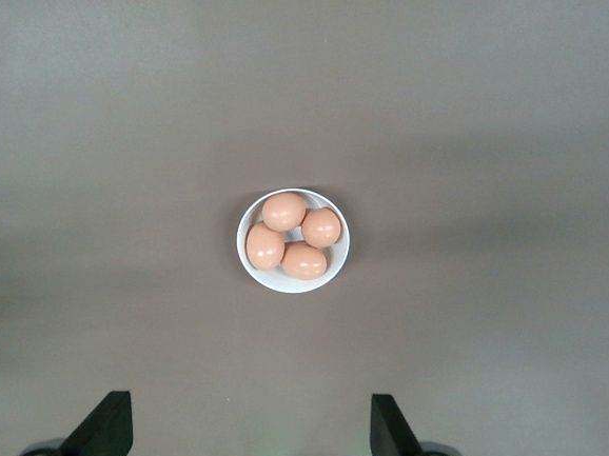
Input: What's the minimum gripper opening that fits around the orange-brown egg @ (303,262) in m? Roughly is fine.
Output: Roughly 0.05 m
